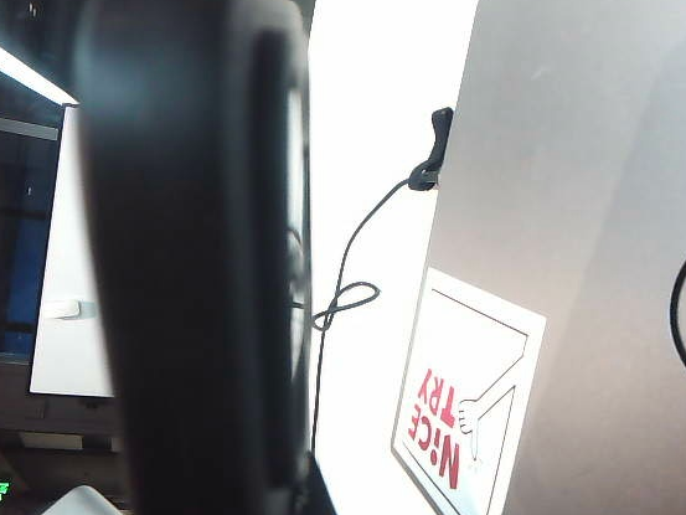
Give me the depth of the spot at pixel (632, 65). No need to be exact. 17 cm.
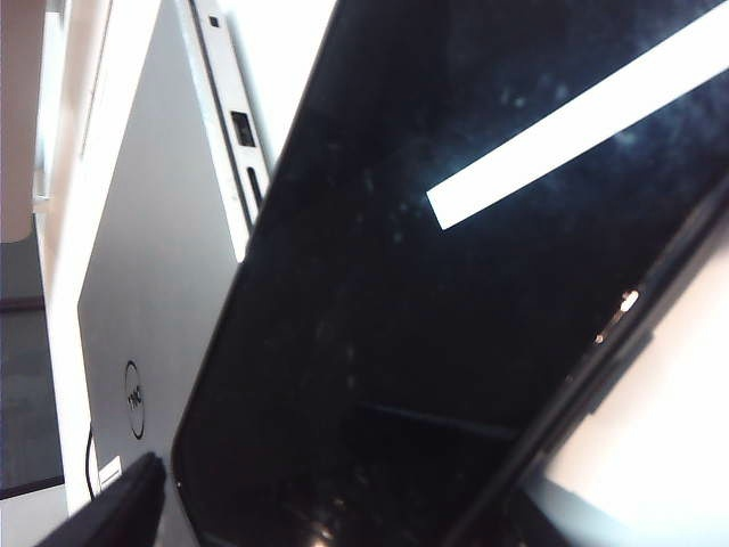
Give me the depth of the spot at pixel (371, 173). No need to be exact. 10 cm.
